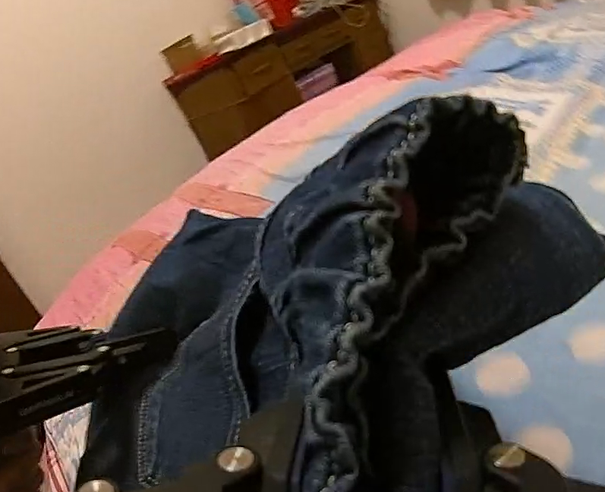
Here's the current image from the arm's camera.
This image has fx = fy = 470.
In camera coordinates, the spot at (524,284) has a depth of 100 mm.
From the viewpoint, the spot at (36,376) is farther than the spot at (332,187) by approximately 104 mm.
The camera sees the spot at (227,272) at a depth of 303 mm.
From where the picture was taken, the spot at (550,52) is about 698 mm away.
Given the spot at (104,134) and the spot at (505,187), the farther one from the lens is the spot at (104,134).
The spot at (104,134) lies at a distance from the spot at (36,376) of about 2244 mm.
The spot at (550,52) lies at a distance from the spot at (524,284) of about 799 mm.
